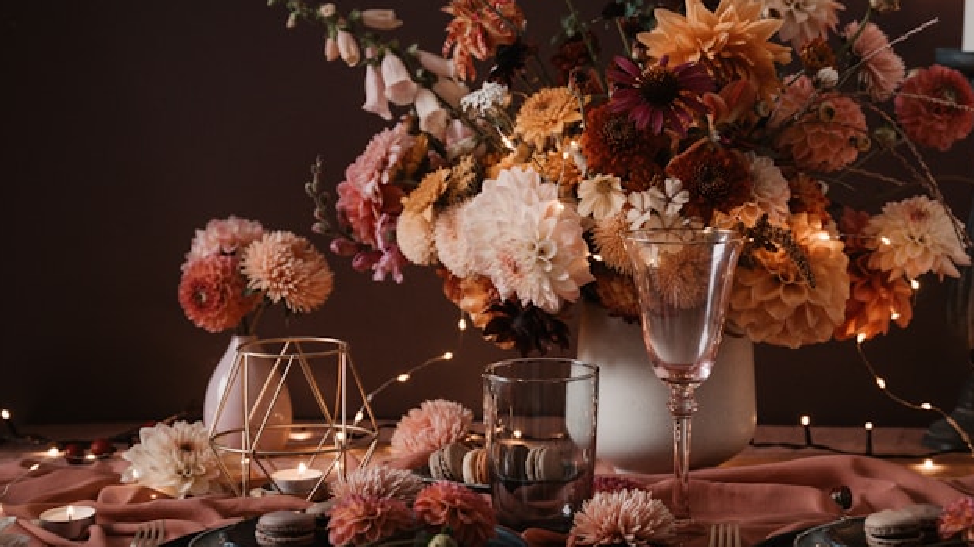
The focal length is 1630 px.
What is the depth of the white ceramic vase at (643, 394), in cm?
147.5
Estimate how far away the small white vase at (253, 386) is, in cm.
159.7
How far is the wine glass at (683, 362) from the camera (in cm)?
124.6
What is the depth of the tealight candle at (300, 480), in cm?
143.9
